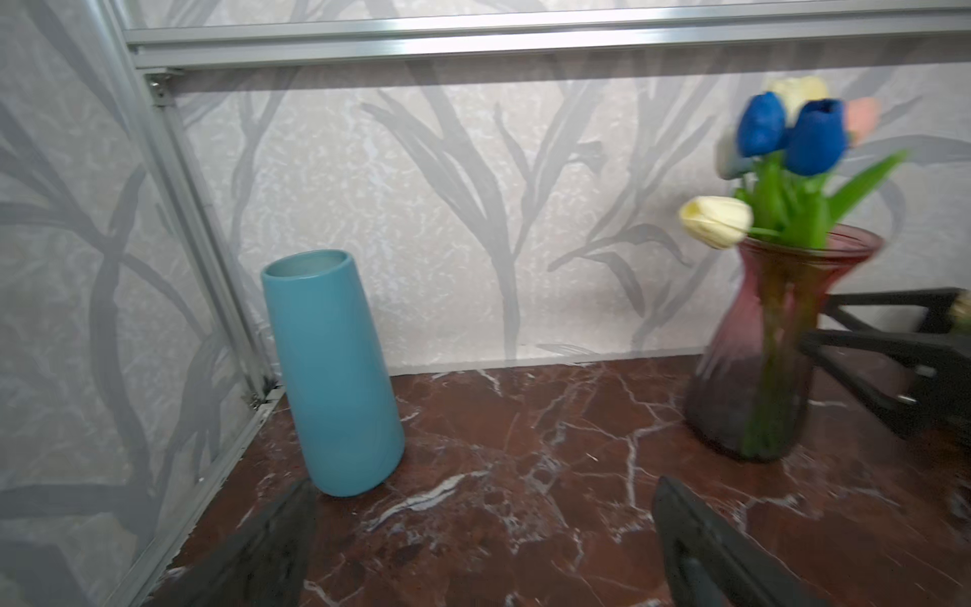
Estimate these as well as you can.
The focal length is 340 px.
- Distance of the red vase near (x=753, y=374) from the lens? Answer in meters. No need to be exact.
= 0.33
- Which way is the blue tulip near (x=817, y=142), left or right of the gripper jaws?
= right
- How much lateral travel brings the tool tip in line with the red vase near (x=753, y=374)? Answer in meters. No need to be exact. Use signs: + is right.
= 0.26
- how far till the fingertips are even with the teal vase near (x=328, y=346)
Answer in meters. No need to be exact.
= 0.17
- distance left right from fingers to the teal vase near (x=328, y=346)? Answer in meters. No need to be exact. Positive means right.
= -0.13
- Given the gripper's current pointing direction, how far ahead of the fingertips is the blue tulip near (x=817, y=142)? Answer in meters. No need to be exact.
= 0.19
